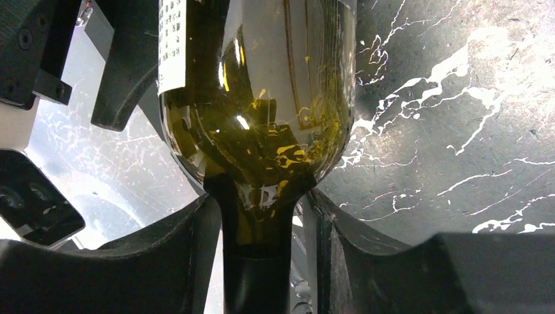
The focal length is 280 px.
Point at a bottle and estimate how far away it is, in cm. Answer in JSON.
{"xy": [257, 65], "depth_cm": 8.6}
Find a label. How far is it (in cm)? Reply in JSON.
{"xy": [172, 14], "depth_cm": 9.1}
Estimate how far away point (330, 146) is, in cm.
10.1
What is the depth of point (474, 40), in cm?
19.0
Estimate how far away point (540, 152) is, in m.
0.20
